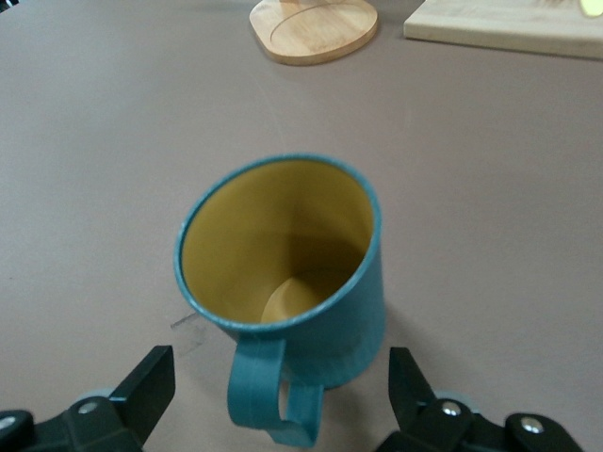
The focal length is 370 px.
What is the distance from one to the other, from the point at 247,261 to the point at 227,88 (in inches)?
11.25

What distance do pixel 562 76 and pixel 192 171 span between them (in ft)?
1.076

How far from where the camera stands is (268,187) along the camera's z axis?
0.578ft

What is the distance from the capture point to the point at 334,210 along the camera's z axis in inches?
7.25

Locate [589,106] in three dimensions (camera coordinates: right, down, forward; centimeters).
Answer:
(21.6, -9.4, 27.5)

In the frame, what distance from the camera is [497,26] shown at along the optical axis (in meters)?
0.339

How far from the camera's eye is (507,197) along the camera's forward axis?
24.3 cm

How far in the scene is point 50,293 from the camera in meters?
0.281

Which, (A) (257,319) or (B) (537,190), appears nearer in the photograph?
(A) (257,319)

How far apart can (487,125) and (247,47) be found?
0.321m

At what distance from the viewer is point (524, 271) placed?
0.687 ft

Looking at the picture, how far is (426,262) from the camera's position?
227 millimetres

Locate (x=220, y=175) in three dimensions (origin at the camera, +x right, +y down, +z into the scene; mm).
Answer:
(-74, -48, 322)

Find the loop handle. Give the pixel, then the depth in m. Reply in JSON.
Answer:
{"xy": [273, 399], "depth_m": 0.119}

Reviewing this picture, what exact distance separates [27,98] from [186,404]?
0.545 meters

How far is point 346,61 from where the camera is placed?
0.392 m

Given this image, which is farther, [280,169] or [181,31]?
[181,31]

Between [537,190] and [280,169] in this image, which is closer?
[280,169]
